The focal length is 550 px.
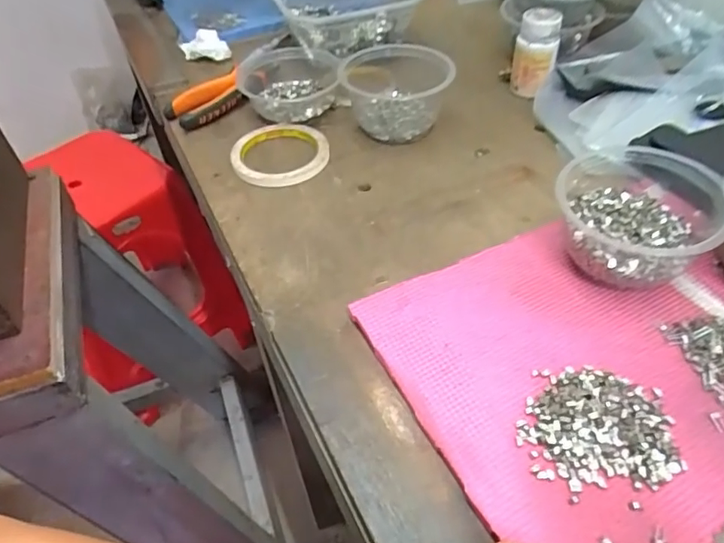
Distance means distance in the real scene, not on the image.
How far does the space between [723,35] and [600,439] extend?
1.726 feet

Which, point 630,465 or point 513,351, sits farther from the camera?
point 513,351

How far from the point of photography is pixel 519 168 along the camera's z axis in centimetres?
52.9

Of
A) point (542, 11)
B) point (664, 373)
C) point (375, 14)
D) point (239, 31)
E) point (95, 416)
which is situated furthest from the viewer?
point (239, 31)

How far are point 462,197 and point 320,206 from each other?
0.428ft

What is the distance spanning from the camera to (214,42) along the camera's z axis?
67.0 centimetres

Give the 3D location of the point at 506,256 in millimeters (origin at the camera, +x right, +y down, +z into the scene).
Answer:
(114, -12, 436)

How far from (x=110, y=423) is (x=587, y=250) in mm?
454

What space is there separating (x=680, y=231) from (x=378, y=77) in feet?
1.166

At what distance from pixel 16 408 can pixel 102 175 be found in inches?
26.31

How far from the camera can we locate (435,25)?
742 millimetres

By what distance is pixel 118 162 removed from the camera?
3.346 feet

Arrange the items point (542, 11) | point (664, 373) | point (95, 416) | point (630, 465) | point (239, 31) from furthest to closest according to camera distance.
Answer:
point (239, 31), point (542, 11), point (95, 416), point (664, 373), point (630, 465)

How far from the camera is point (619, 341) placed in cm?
37.9

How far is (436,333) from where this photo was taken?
1.264 ft

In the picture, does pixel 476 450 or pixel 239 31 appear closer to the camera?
pixel 476 450

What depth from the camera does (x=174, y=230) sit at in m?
0.983

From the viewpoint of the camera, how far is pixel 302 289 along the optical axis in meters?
0.441

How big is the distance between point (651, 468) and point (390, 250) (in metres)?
0.247

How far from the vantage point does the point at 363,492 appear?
1.073 ft

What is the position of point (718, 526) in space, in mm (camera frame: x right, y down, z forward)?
(189, 136, 292)

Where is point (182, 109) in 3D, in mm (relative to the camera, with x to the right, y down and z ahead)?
(-200, -181, 613)

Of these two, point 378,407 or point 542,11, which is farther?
point 542,11
